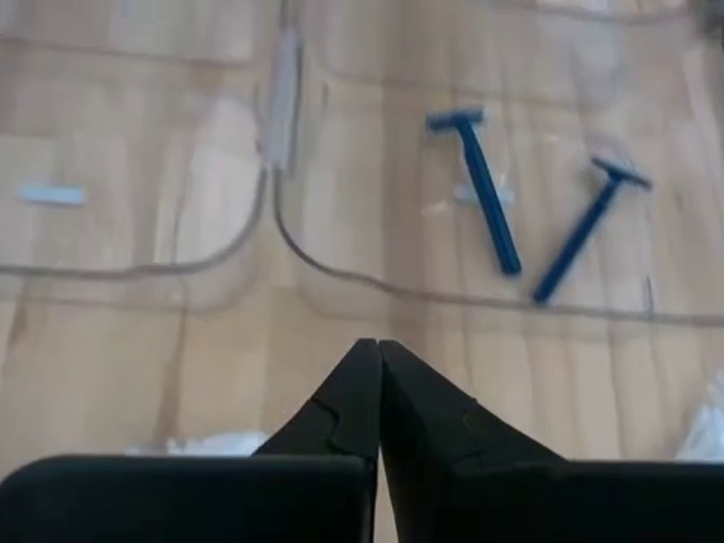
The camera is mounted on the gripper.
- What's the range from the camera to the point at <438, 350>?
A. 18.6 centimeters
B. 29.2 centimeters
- B. 29.2 centimeters
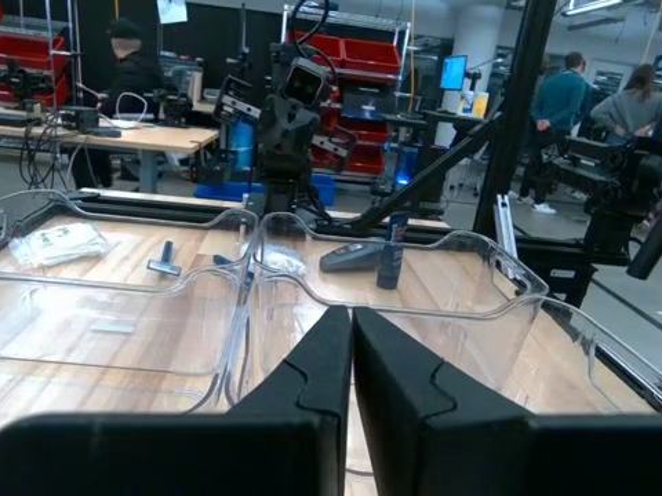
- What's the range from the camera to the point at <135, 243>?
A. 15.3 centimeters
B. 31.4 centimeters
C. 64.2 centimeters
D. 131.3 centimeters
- C. 64.2 centimeters
